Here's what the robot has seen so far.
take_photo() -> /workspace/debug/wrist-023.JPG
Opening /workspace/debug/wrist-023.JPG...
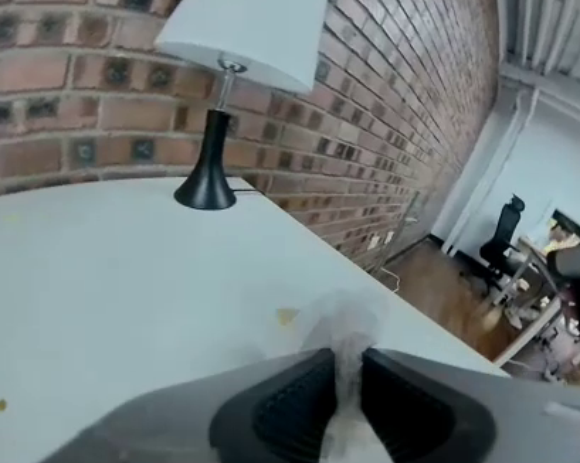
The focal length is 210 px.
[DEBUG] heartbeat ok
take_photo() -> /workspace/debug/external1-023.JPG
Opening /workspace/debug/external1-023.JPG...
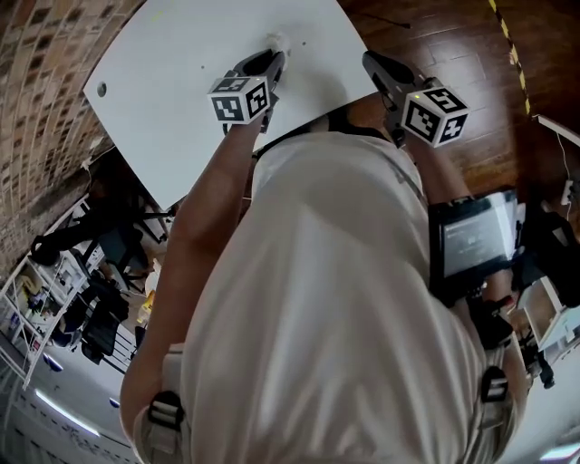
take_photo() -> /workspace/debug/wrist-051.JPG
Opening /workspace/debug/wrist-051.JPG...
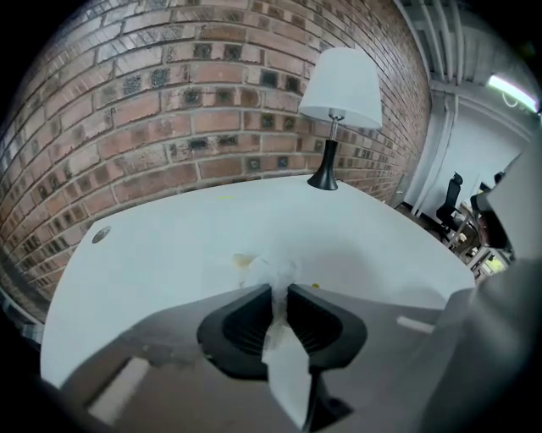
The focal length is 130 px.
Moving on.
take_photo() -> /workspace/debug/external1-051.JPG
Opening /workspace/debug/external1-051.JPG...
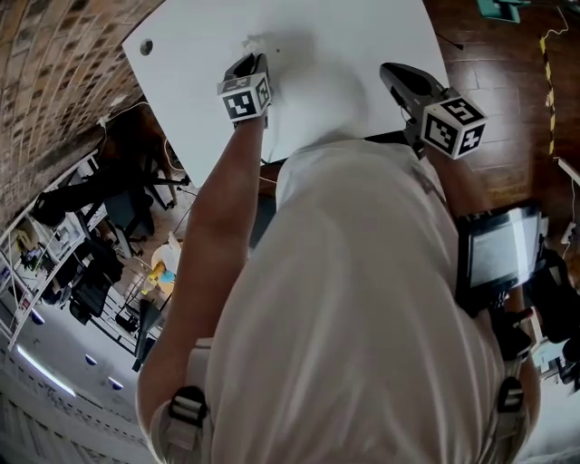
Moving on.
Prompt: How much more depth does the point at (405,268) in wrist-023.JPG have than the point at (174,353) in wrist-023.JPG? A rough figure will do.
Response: 1.64 m

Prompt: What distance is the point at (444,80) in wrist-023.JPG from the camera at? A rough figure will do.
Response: 0.79 m

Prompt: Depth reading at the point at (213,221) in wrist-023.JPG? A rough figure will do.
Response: 0.29 m

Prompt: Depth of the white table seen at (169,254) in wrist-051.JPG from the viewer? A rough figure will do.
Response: 0.14 m

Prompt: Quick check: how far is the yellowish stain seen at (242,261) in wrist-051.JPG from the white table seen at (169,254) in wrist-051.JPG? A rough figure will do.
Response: 0.10 m

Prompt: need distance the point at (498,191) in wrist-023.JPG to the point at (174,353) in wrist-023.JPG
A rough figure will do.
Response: 3.18 m

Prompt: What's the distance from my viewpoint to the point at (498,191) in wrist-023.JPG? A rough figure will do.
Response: 1.85 m

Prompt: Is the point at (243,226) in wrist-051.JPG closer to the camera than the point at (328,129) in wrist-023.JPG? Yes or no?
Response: Yes

